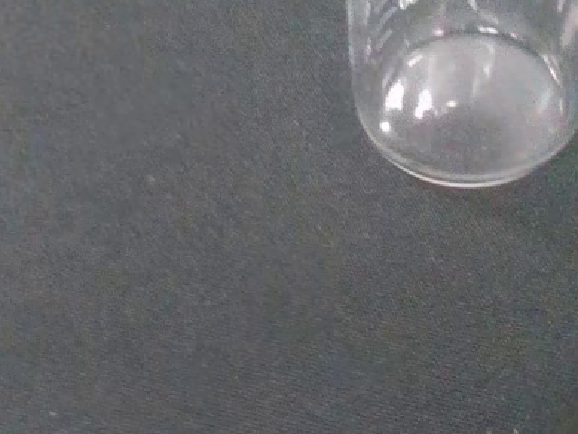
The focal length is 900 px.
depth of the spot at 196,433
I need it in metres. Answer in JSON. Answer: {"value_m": 0.182}
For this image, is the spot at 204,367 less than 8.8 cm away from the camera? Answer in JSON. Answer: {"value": false}
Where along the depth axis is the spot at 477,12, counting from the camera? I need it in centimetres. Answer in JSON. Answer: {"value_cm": 16.7}
